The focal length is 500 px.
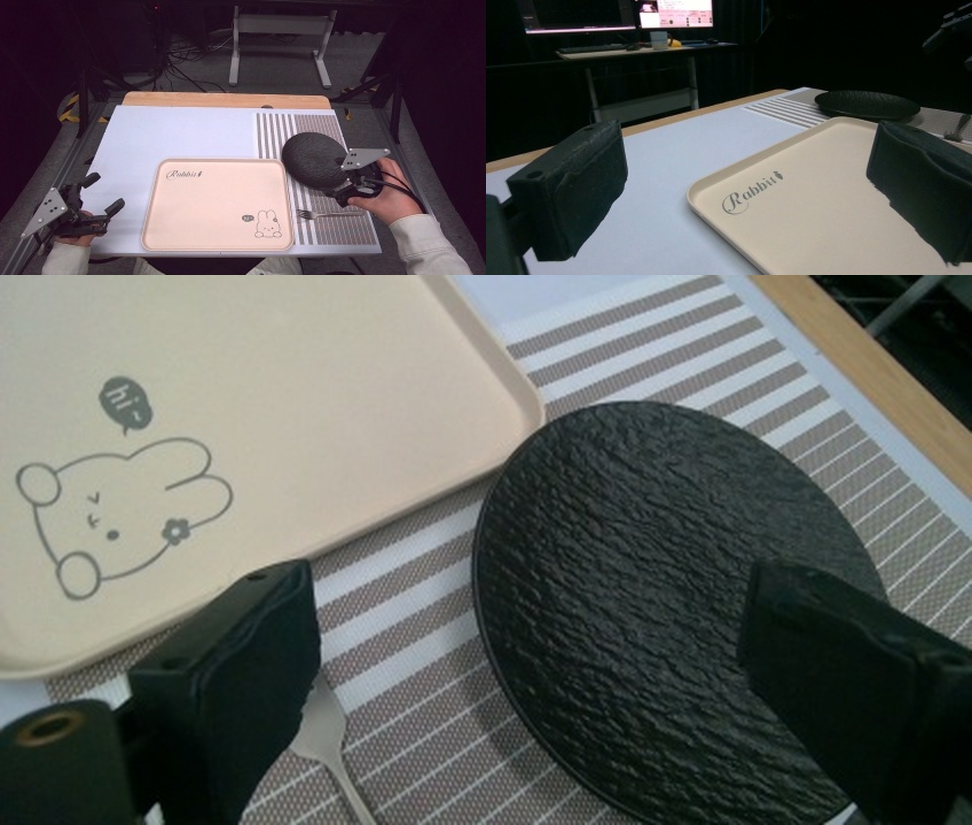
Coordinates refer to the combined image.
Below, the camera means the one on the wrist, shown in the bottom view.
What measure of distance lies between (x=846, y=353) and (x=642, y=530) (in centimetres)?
26.8

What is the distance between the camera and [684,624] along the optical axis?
23.5 cm

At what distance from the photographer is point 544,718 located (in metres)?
0.194

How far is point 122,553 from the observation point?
20.4cm

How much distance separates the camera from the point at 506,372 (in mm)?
279

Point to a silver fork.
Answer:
(326, 731)

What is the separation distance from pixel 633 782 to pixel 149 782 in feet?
0.578

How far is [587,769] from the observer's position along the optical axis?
18.8 centimetres

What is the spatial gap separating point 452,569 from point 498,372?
12.2 cm

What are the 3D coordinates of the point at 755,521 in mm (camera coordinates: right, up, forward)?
(142, 15, 262)

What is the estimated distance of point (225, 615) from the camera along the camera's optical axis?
0.073m

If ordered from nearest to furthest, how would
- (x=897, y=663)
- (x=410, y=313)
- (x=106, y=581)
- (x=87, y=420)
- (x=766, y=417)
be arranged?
(x=897, y=663) → (x=106, y=581) → (x=87, y=420) → (x=410, y=313) → (x=766, y=417)

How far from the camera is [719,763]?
206 millimetres

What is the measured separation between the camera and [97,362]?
0.776 ft

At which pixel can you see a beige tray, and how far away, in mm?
[284, 388], 252 mm

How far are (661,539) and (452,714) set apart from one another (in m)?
0.134

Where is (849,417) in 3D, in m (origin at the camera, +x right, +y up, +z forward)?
(0.247, 0.089, 0.335)

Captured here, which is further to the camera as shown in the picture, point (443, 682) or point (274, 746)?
point (443, 682)

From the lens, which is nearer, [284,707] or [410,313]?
[284,707]
